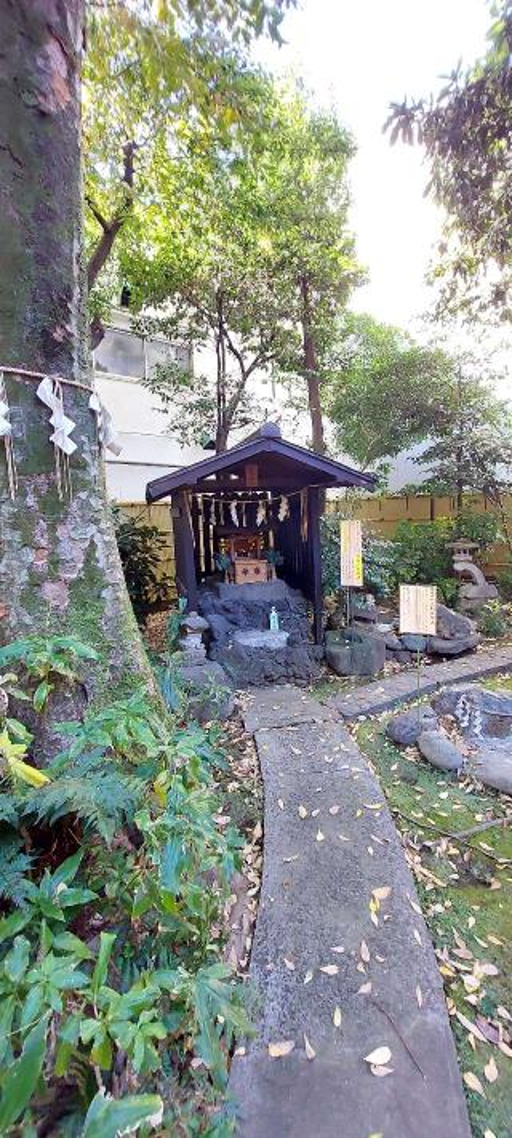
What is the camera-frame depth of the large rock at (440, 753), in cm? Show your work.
Opposite edges: (420, 734), (460, 770)
True size across the view ~ 41.1 cm
Size in pixels = sqrt((460 - 420)**2 + (770 - 734)**2) = 54 px
Focal length ~ 500 px
Depth = focal length * true size / size in pixels = 500 * 41.1 / 54 = 380.6 cm
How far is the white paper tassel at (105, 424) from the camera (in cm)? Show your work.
Opposite edges: (93, 392), (116, 456)
True size across the view ~ 32.5 cm
Size in pixels = sqrt((116 - 93)**2 + (456 - 392)**2) = 68 px
Depth = focal length * true size / size in pixels = 500 * 32.5 / 68 = 239.0 cm
